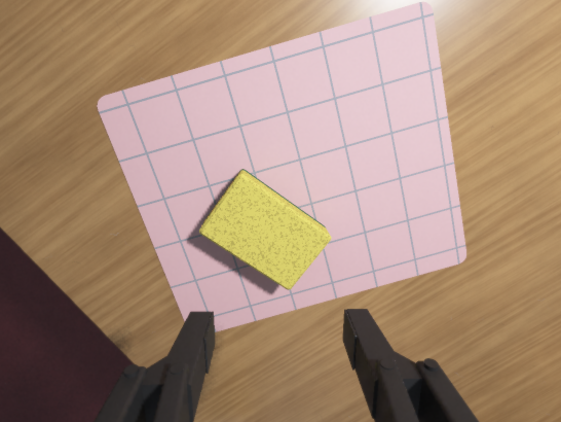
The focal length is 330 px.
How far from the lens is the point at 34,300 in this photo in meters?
1.249

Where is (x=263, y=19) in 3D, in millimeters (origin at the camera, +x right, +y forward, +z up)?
(-13, 250, 146)

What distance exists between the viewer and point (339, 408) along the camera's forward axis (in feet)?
1.174

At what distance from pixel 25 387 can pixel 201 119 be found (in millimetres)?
1650

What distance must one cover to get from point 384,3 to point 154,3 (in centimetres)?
17.4

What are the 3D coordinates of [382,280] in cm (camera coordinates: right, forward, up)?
(9.6, 31.8, -6.5)

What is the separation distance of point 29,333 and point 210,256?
4.614ft

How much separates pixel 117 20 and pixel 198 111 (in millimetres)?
87

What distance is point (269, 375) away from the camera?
1.118 feet

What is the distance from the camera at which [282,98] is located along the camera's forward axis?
0.266 metres

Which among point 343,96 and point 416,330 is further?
point 416,330

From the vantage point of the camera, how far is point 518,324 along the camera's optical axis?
342 mm

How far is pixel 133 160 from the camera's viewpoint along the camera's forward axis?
10.72 inches

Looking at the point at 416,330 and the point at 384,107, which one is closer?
the point at 384,107

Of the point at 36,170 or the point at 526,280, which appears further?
the point at 526,280

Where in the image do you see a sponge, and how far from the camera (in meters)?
(265, 230), 0.267 meters

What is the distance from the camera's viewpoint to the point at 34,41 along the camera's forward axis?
9.64 inches

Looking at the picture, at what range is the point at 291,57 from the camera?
258 millimetres
